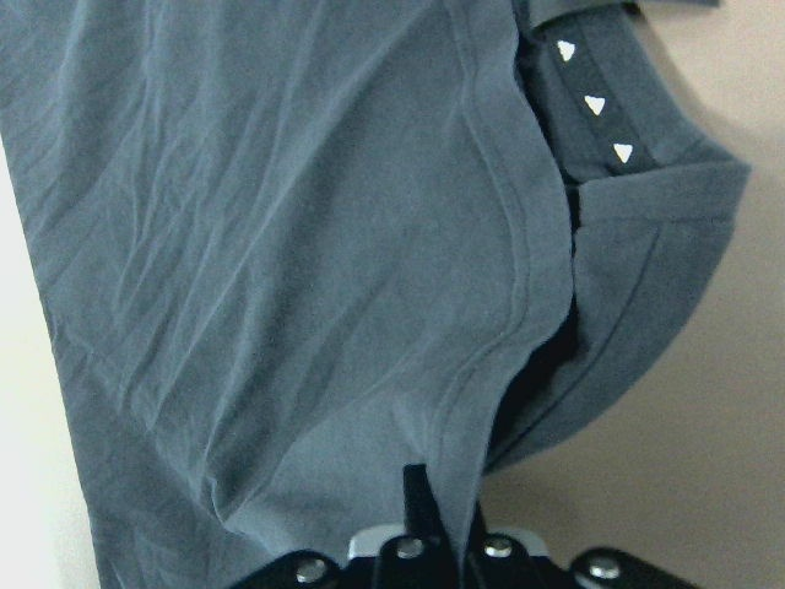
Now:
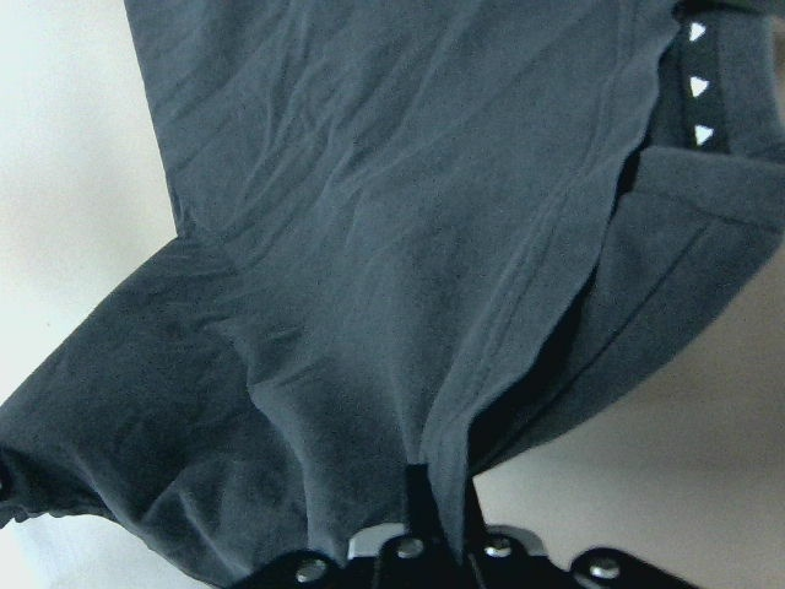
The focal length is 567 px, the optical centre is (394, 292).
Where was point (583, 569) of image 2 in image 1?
on the gripper
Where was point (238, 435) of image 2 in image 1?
out of view
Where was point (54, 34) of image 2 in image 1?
out of view
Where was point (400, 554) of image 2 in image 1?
on the gripper
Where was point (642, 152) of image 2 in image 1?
moved
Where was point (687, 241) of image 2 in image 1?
moved
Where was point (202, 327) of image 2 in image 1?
out of view
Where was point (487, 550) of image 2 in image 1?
on the gripper
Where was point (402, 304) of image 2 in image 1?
out of view
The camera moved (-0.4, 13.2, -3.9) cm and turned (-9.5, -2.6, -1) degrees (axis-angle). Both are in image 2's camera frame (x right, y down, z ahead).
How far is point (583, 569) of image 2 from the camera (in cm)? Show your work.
Match in image 1: it moves with the camera, so can't triangulate
Estimated depth ≈ 10.1 cm
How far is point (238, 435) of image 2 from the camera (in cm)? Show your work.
Match in image 1: out of view, so can't triangulate
Estimated depth ≈ 28.9 cm
